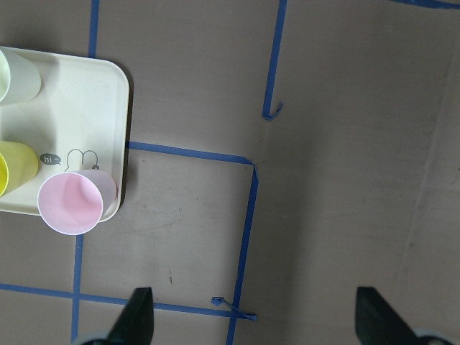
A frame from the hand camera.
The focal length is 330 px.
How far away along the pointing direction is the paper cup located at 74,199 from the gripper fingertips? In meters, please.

Approx. 0.290 m.

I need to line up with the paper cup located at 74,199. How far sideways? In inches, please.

9.0 in to the left.

